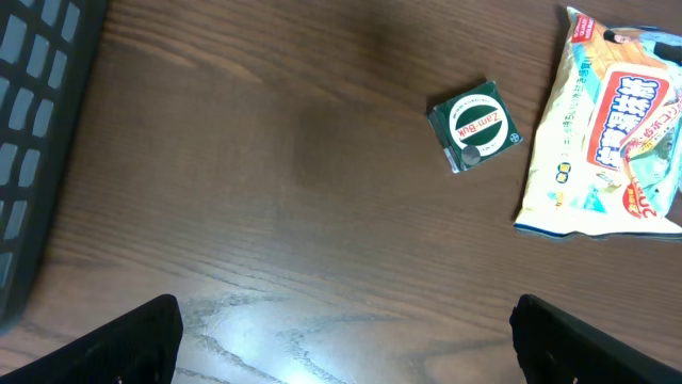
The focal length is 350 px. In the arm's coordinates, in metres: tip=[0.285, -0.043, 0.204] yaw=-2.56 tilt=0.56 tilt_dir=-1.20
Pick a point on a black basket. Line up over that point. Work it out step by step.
Black basket: pixel (50, 28)
Where the gripper would land: (310, 252)
Error right in the image ≈ -0.179 m
Error up in the image ≈ 0.152 m
Image right, in the arm's axes = (cos(yaw), sin(yaw)) = (cos(-2.56), sin(-2.56)) = (-0.836, -0.549)
Image up, in the arm's axes = (-sin(yaw), cos(yaw)) = (0.549, -0.836)
Move = error right × image right + error up × image up = -0.179 × (-0.836, -0.549) + 0.152 × (0.549, -0.836) = (0.233, -0.029) m
New position = tip + move = (0.285, -0.043) + (0.233, -0.029) = (0.518, -0.072) m
Distance to move = √(0.233² + (-0.029)²) = 0.235 m
Lined up already (within 0.02 m)? 0.235 ≥ 0.02, so no
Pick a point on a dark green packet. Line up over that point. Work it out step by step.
Dark green packet: pixel (472, 123)
Where the gripper would land: (310, 252)
Error right in the image ≈ 0.137 m
Error up in the image ≈ 0.114 m
Image right, in the arm's axes = (cos(yaw), sin(yaw)) = (cos(-2.56), sin(-2.56)) = (-0.836, -0.549)
Image up, in the arm's axes = (-sin(yaw), cos(yaw)) = (0.549, -0.836)
Move = error right × image right + error up × image up = 0.137 × (-0.836, -0.549) + 0.114 × (0.549, -0.836) = (-0.052, -0.171) m
New position = tip + move = (0.285, -0.043) + (-0.052, -0.171) = (0.233, -0.214) m
Distance to move = √((-0.052)² + (-0.171)²) = 0.179 m
Lined up already (within 0.02 m)? 0.179 ≥ 0.02, so no
